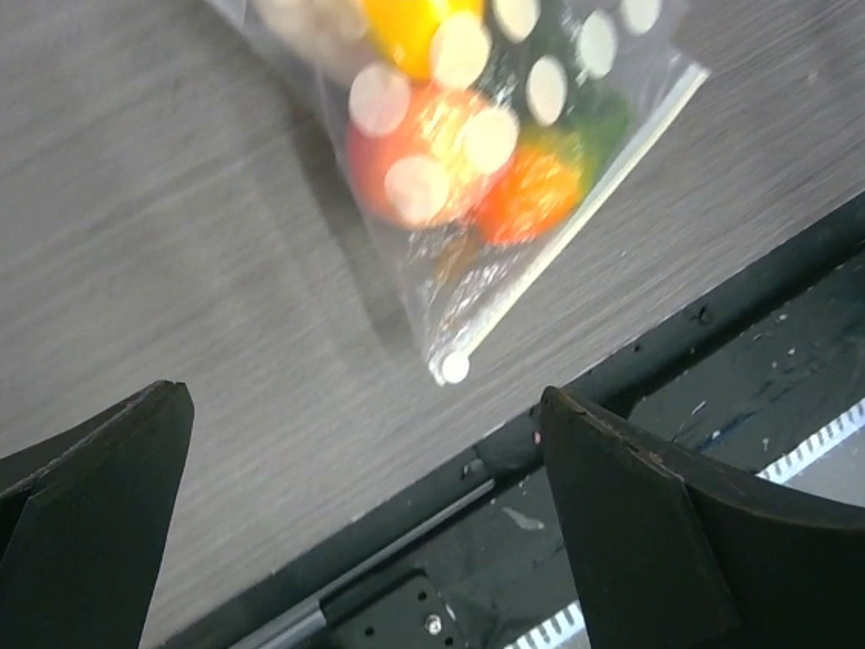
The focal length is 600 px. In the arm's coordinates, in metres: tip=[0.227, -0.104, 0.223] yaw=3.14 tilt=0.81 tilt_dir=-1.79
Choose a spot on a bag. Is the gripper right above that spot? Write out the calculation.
Bag: pixel (489, 88)
Going straight down, the gripper lands at: (285, 320)
Offset right in the image ≈ 0.079 m
Offset up in the image ≈ 0.108 m
Image right, in the arm's axes = (cos(yaw), sin(yaw)) = (cos(3.14), sin(3.14)) = (-1.000, 0.002)
Image up, in the arm's axes = (-sin(yaw), cos(yaw)) = (-0.002, -1.000)
Move = offset right × image right + offset up × image up = 0.079 × (-1.000, 0.002) + 0.108 × (-0.002, -1.000) = (-0.079, -0.108) m
Target = tip + move = (0.227, -0.104) + (-0.079, -0.108) = (0.148, -0.212) m
Length of the move = √((-0.079)² + (-0.108)²) = 0.134 m
Lined up (within 0.02 m)? 0.134 ≥ 0.02, so no
